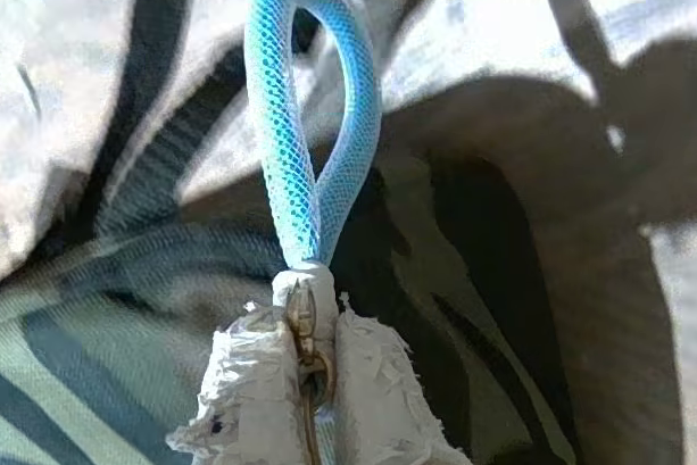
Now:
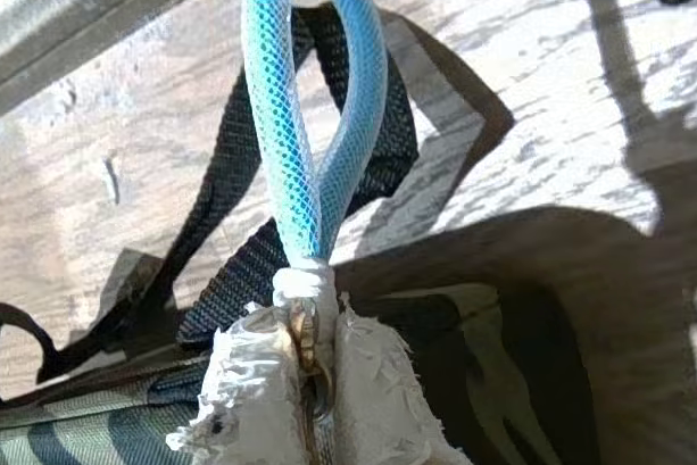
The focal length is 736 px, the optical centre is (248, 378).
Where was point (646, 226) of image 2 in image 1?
[586, 85]
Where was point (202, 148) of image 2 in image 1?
[119, 47]
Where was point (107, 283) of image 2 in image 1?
[40, 207]
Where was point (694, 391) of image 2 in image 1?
[645, 256]
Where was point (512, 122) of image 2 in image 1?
out of view
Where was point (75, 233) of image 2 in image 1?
[1, 156]
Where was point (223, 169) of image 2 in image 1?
[141, 68]
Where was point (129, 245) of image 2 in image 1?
[56, 162]
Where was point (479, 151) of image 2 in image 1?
[406, 19]
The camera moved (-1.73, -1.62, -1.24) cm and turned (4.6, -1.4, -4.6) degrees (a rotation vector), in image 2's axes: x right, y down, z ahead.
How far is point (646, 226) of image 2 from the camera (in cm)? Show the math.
In image 1: (586, 85)
Lens distortion: small
Without the rotation = (586, 85) rotated by (-4.6, 1.4, 4.6) degrees = (618, 176)
Disparity in y = 176 − 226 = -50 px
Pixels from centre = 176 − 378 = -202 px
Depth = (focal length × move down − pixels from centre × move ahead) ÷ disparity = (736 × (-1.62) − (-202) × (-1.24)) ÷ (-50) = (-1192.32 − 250.48) ÷ (-50) = -1442.8 ÷ (-50) = 28.9 cm
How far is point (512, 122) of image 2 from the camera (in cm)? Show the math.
In image 1: out of view, so can't triangulate
Depth ≈ 29.6 cm
